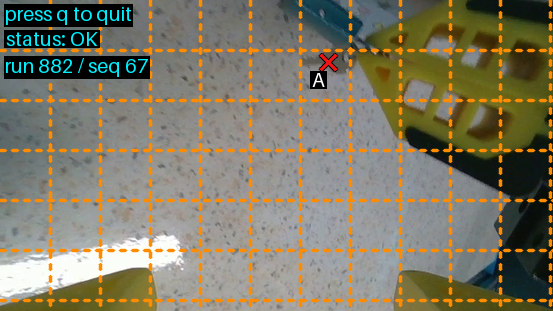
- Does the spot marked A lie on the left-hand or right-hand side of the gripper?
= right
